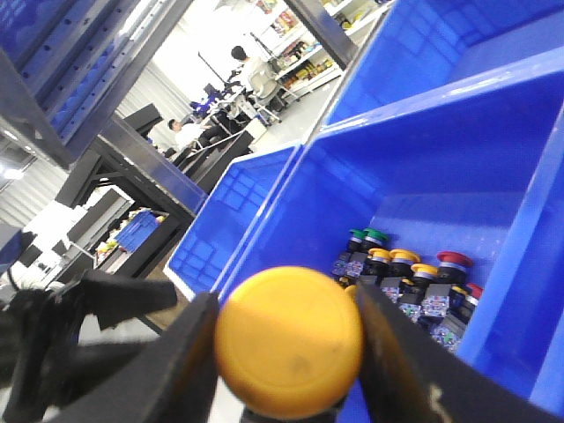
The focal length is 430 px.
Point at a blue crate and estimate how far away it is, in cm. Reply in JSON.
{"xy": [224, 224], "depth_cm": 107.2}
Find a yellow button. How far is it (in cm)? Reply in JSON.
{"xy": [288, 330], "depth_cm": 10.7}
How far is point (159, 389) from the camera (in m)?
0.07
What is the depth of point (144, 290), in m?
0.35
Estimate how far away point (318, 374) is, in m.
0.10
